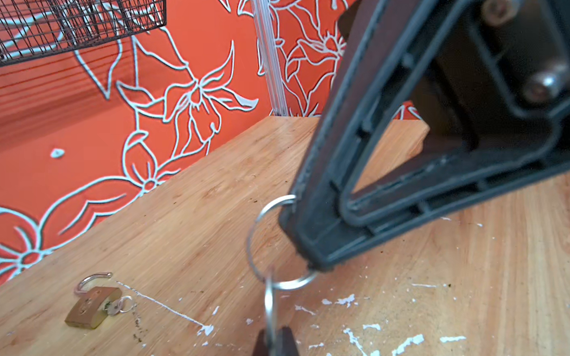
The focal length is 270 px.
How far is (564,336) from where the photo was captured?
21.3 centimetres

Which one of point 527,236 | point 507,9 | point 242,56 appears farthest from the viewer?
point 242,56

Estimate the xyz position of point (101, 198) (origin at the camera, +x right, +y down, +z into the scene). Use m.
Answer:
(-0.366, 0.038, 0.527)

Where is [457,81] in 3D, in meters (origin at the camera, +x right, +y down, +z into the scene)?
(0.047, -0.025, 0.078)

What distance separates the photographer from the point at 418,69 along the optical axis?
63 mm

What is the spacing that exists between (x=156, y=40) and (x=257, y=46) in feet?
1.015

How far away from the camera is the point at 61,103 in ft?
1.514

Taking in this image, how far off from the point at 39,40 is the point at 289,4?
0.552 meters

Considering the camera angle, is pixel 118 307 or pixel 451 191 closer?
pixel 451 191

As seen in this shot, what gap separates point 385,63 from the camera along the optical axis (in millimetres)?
63

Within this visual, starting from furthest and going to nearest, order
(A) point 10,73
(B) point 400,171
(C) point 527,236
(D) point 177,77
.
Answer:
1. (D) point 177,77
2. (A) point 10,73
3. (C) point 527,236
4. (B) point 400,171

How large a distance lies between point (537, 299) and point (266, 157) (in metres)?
0.460

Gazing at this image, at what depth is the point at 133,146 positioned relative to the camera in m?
0.565

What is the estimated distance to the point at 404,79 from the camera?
2.53 inches

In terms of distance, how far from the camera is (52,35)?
43.3 centimetres

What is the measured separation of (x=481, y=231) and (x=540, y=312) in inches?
3.77

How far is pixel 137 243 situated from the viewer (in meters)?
0.422

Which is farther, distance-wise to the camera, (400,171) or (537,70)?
(400,171)

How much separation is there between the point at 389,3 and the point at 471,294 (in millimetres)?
270

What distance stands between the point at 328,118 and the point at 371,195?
24 mm

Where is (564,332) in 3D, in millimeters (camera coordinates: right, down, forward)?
(213, 111, 215)

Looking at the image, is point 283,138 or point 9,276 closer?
point 9,276

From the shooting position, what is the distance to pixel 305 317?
26.6 cm
